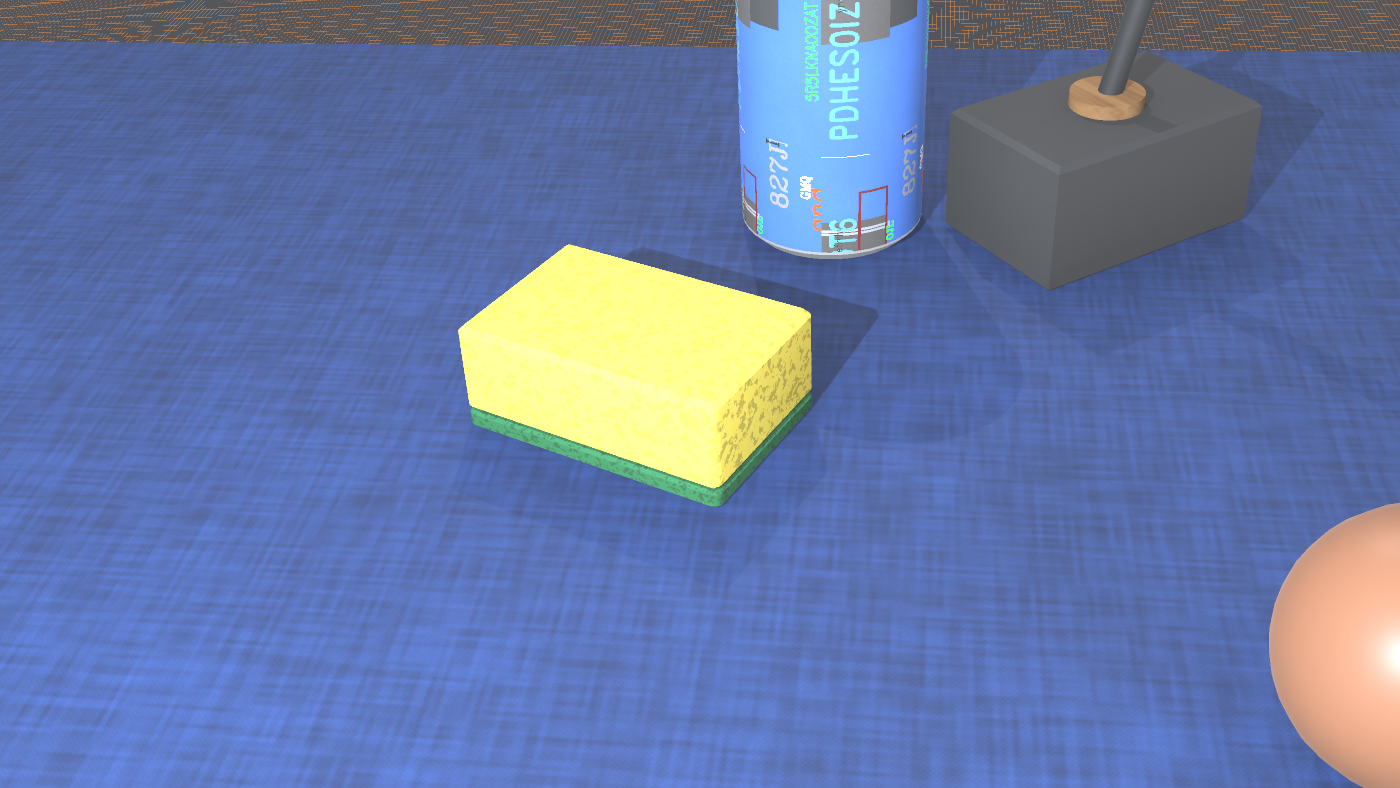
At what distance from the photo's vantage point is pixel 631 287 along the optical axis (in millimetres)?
498

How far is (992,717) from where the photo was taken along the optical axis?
1.294 ft

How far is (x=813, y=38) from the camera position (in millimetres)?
527

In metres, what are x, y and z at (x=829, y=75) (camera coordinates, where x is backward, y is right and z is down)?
(-0.534, 0.043, -0.105)

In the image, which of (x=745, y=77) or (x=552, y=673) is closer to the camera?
(x=552, y=673)

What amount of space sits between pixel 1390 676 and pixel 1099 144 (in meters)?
0.250

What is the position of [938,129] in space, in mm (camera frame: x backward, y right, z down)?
(-660, 97, -108)

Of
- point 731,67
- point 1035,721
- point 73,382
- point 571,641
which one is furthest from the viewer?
point 731,67

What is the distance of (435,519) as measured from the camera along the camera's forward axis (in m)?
0.467

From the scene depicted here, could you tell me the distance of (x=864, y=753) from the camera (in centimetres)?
38.7

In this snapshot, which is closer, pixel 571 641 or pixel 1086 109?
pixel 571 641

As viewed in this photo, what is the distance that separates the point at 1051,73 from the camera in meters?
0.700

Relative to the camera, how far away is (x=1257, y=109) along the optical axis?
56.0 centimetres

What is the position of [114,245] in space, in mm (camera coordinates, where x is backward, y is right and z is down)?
(-610, -221, -56)

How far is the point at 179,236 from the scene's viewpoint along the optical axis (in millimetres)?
614

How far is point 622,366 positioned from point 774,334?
0.046 m

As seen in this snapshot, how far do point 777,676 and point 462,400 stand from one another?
159mm

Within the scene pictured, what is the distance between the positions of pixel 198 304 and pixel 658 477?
202 mm

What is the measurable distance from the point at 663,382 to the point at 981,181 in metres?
0.170

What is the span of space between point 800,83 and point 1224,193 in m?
0.160

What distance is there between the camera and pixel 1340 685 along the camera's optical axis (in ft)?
1.117

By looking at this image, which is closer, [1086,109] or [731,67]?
[1086,109]

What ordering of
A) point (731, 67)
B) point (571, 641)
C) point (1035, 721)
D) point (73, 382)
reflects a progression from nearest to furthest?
point (1035, 721) → point (571, 641) → point (73, 382) → point (731, 67)
